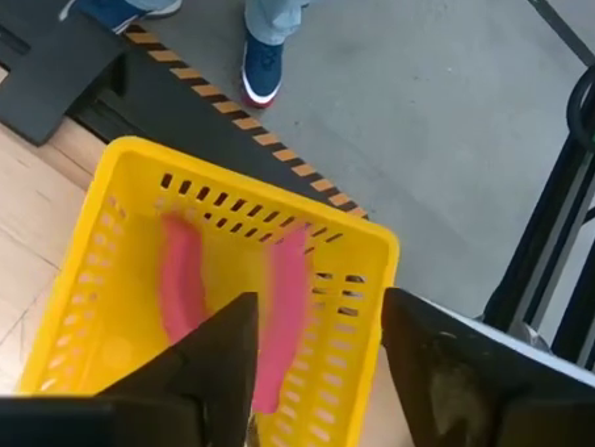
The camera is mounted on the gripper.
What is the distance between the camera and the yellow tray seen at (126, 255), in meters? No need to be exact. Estimated at 0.18 m.
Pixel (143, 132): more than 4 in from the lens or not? Yes
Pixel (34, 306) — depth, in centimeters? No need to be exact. 17 cm or so.
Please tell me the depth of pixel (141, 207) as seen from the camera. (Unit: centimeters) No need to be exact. Pixel (141, 207) sits about 17 cm away.
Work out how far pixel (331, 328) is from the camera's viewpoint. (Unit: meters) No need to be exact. Estimated at 0.18 m.
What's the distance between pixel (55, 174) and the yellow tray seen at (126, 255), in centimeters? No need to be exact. Just about 5 cm.
